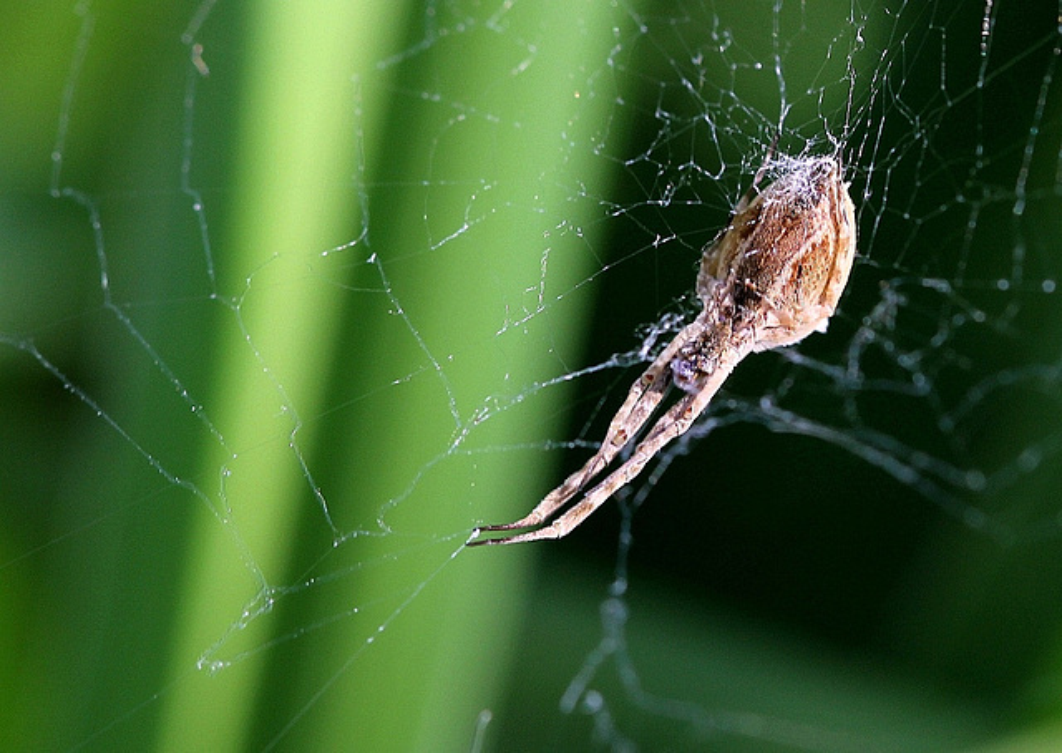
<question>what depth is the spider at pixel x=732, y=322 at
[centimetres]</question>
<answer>around 3.4 cm</answer>
